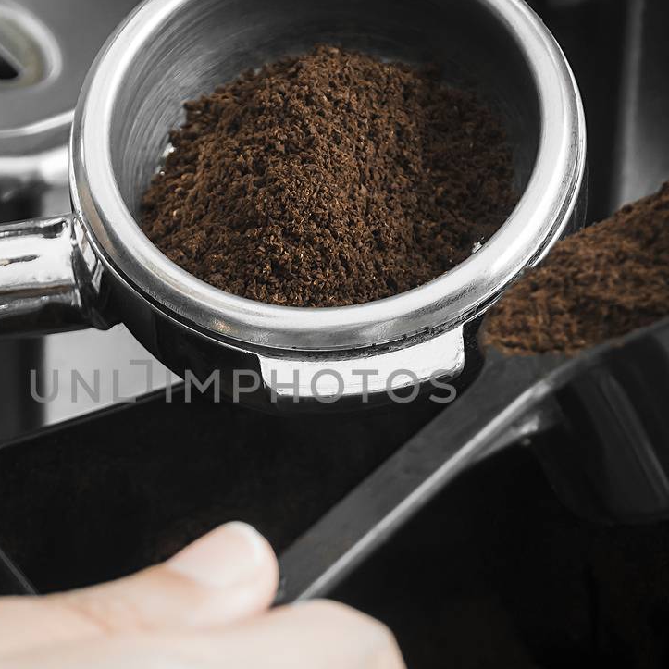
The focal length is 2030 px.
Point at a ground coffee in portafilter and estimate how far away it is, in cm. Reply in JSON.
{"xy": [328, 181], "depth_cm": 28.6}
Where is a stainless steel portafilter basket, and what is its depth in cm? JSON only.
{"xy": [266, 25], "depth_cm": 30.7}
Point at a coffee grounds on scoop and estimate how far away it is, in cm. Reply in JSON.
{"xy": [641, 260], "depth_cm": 26.9}
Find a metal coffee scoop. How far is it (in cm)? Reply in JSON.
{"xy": [637, 408], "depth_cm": 26.7}
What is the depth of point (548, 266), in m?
0.274
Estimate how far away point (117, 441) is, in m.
0.311
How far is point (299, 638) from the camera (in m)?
0.217
